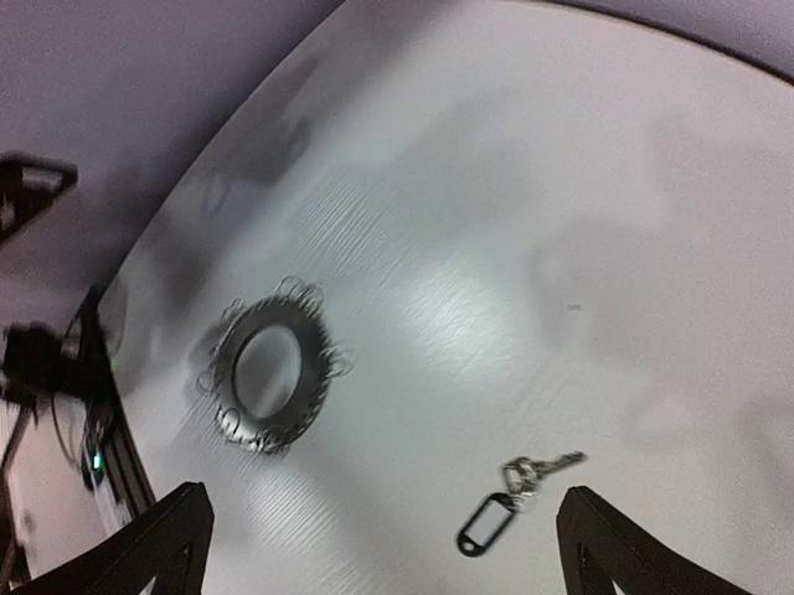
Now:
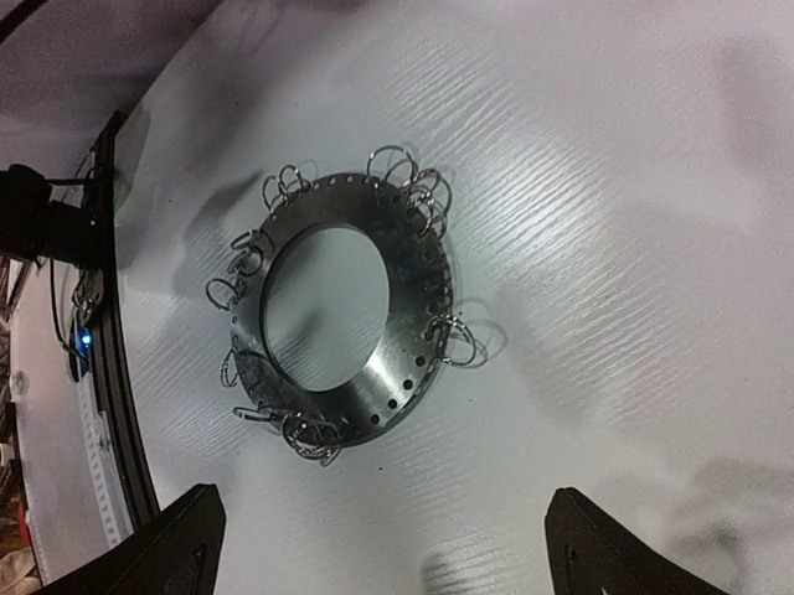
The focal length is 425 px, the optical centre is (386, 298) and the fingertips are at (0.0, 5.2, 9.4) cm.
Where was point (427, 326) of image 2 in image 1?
[320, 362]
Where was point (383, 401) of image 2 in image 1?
[306, 405]
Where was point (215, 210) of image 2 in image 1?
[190, 342]
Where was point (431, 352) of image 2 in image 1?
[324, 374]
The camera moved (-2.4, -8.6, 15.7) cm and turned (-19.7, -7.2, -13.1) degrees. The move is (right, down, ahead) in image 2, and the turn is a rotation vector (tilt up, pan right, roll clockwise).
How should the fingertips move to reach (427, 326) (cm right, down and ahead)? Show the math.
Match in image 1: (320, 362)
Lens distortion: small
Corrected for the turn = (320, 362) rotated by (19.7, 7.2, 13.1) degrees = (378, 205)
Parallax in y = 205 - 326 = -121 px
Pixels from centre = 205 - 298 = -93 px
Depth = (focal length · move down - pixels from centre · move ahead) / parallax = (425 · (-8.6) - (-93) · 15.7) / (-121) = (-3655 - (-1460.1)) / (-121) = -2194.9 / (-121) = 18.1 cm
Right of the camera = (x - centre x) · depth / focal length = (427 - 386) · 18.1 / 425 = 1.7 cm
Down from the camera = (y - centre y) · depth / focal length = (326 - 298) · 18.1 / 425 = 1.2 cm
From the fingertips = (right, down, depth) - fingertips = (1.7, 1.2, 18.1) - (0.0, 5.2, 9.4) = (1.7, -4.0, 8.7) cm
Between the fingers? no
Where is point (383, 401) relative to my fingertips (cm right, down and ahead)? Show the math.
Match in image 1: (306, 405)
Lens distortion: small
Corrected for the turn = (306, 405) rotated by (19.7, 7.2, 13.1) degrees = (357, 243)
Parallax in y = 243 - 401 = -158 px
Pixels from centre = 243 - 298 = -55 px
Depth = (focal length · move down - pixels from centre · move ahead) / parallax = (425 · (-8.6) - (-55) · 15.7) / (-158) = (-3655 - (-863.5)) / (-158) = -2791.5 / (-158) = 17.7 cm
Right of the camera = (x - centre x) · depth / focal length = (383 - 386) · 17.7 / 425 = -0.1 cm
Down from the camera = (y - centre y) · depth / focal length = (401 - 298) · 17.7 / 425 = 4.3 cm
From the fingertips = (right, down, depth) - fingertips = (-0.1, 4.3, 17.7) - (0.0, 5.2, 9.4) = (-0.1, -0.9, 8.3) cm
Between the fingers? no
